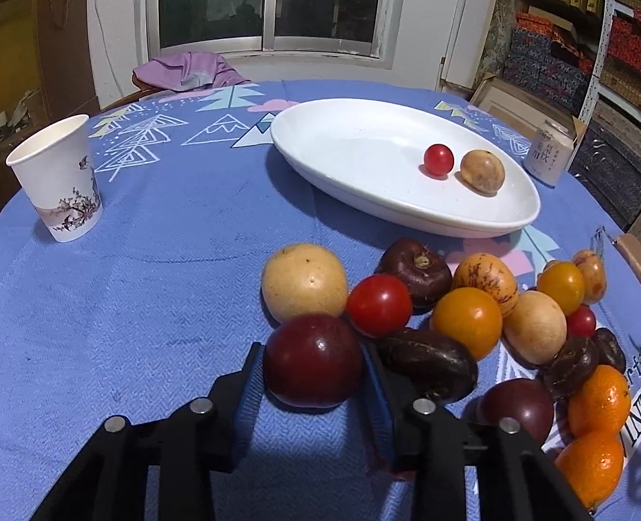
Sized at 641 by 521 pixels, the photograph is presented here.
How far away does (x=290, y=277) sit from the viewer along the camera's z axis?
0.128 meters

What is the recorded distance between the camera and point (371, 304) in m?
0.125

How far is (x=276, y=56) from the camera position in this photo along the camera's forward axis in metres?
1.065

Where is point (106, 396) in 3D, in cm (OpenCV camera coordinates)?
(-10.0, 6.2, 9.9)

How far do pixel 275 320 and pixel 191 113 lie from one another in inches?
13.91

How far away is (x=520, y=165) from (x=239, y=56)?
119.9cm

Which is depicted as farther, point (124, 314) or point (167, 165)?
point (167, 165)

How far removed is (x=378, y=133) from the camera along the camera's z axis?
31.2 centimetres

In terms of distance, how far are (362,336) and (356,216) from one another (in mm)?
98

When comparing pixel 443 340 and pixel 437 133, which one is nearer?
pixel 443 340

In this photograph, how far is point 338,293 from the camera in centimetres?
13.0

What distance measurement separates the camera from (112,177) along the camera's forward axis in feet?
0.755

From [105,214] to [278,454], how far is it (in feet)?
0.711

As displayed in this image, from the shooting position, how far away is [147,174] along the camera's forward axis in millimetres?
233

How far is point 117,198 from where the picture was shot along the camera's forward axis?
0.205m

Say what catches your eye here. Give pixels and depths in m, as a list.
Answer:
- white oval platter [363, 146]: 0.282 m
- tan passion fruit [482, 172]: 0.228 m
- cherry tomato [438, 159]: 0.239 m
- dark red plum [313, 360]: 0.095 m

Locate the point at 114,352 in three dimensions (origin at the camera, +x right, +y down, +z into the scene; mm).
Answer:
(-103, 45, 115)

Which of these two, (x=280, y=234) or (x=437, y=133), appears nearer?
(x=280, y=234)
